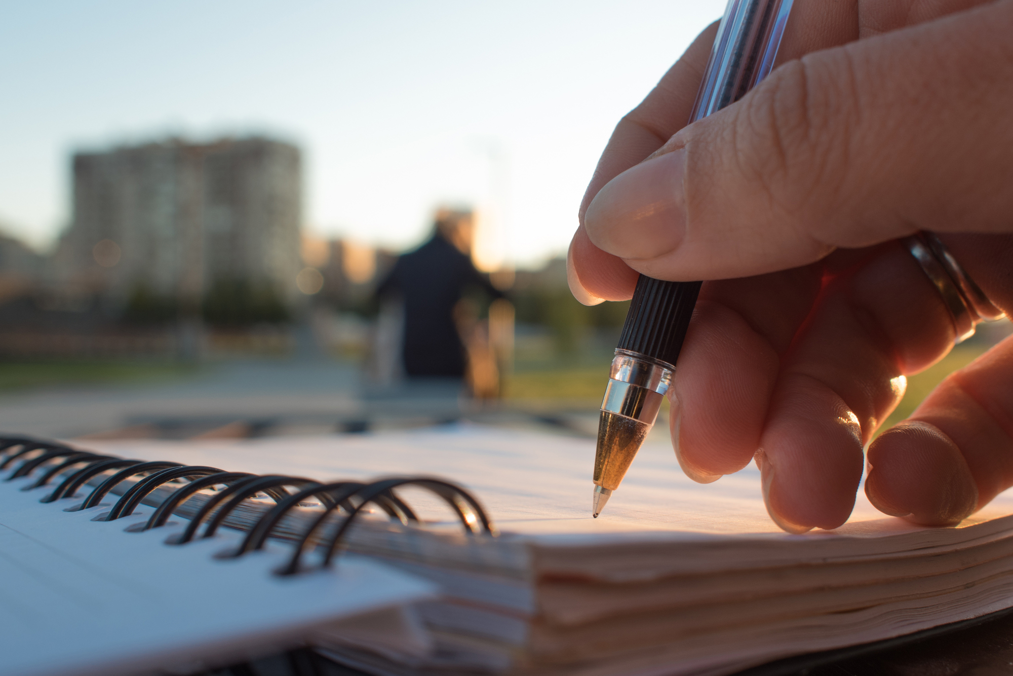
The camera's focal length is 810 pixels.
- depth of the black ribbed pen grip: 120 mm.
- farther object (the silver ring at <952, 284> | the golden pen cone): The silver ring.
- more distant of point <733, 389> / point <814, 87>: Point <733, 389>.
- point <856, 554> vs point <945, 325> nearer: Point <856, 554>.
